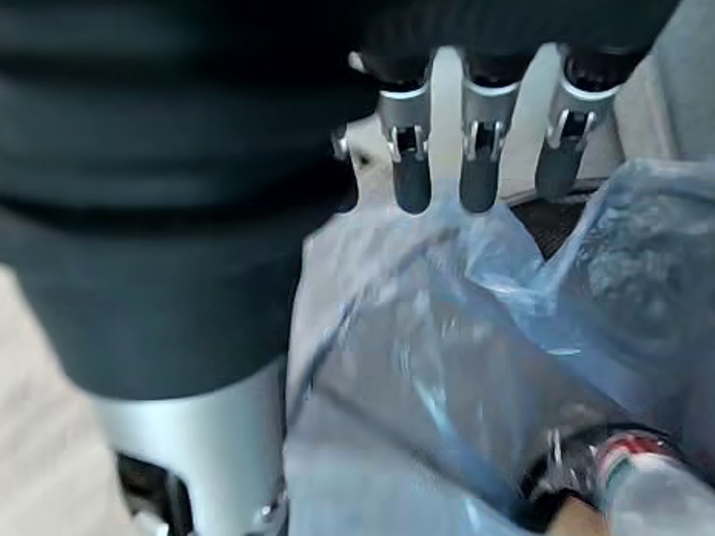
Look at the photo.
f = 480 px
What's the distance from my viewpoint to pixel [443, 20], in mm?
Roughly 68 millimetres
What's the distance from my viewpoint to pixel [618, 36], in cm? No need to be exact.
Roughly 7 centimetres
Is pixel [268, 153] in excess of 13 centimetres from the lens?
No
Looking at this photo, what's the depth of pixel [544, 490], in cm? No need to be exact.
Roughly 32 centimetres
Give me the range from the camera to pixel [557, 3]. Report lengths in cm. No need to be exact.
Roughly 7 centimetres
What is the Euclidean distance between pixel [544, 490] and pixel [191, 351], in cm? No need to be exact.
Roughly 32 centimetres
